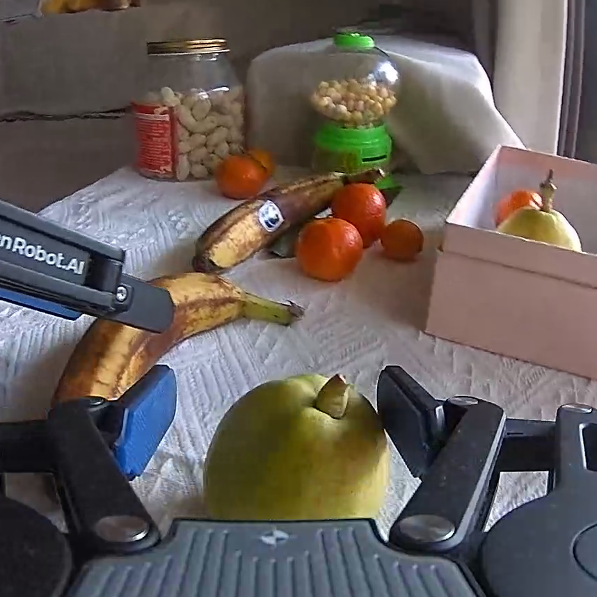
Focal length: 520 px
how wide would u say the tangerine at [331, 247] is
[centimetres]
The tangerine at [331, 247]: about 4.1 cm.
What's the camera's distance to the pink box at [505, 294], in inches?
I'd estimate 9.5 in.
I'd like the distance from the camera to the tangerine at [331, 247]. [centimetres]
Somewhere near 31.5 cm.
